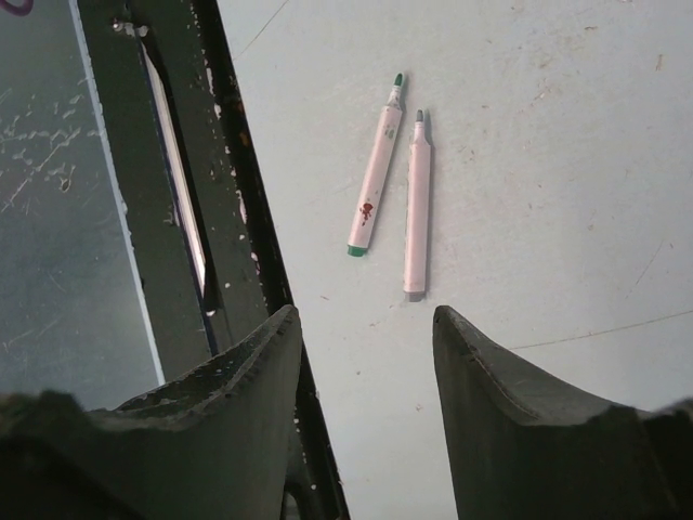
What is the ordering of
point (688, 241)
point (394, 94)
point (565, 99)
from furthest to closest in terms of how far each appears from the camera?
point (394, 94)
point (565, 99)
point (688, 241)

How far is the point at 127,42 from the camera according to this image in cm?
38.4

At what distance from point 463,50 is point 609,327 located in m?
0.17

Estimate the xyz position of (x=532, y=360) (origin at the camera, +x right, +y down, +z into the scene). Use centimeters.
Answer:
(10.3, 5.6, 25.4)

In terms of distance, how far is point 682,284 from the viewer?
0.22 meters

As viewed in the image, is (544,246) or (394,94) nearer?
(544,246)

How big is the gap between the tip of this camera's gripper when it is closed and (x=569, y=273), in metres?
0.15

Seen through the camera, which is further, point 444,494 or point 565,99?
point 444,494

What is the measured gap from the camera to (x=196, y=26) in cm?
35.1

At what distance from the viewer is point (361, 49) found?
11.48 inches

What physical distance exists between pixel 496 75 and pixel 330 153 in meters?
0.11

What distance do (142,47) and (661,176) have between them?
1.228 feet

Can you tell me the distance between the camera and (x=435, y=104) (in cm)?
27.1

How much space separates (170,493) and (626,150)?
0.813ft

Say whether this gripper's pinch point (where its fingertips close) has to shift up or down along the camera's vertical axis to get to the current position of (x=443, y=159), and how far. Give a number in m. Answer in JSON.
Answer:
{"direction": "up", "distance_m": 0.077}

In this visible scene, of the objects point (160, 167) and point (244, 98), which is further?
point (160, 167)

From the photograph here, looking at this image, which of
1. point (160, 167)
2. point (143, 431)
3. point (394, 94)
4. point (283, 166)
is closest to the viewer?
point (143, 431)

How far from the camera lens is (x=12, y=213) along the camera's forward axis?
477 mm

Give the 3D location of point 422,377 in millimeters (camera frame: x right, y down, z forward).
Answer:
(47, 73, 286)

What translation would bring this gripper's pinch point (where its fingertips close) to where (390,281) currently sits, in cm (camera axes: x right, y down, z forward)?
(2.2, -0.5, 14.3)

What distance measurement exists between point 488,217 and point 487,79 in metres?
0.08

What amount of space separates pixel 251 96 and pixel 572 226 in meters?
0.23

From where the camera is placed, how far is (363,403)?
307 mm

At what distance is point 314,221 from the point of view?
1.035 ft

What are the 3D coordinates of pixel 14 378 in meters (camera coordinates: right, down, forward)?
(-0.343, 0.123, 0.493)

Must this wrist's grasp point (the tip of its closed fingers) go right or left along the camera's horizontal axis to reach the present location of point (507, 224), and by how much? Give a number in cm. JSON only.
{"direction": "right", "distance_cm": 8.4}

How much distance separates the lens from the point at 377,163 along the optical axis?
0.28m
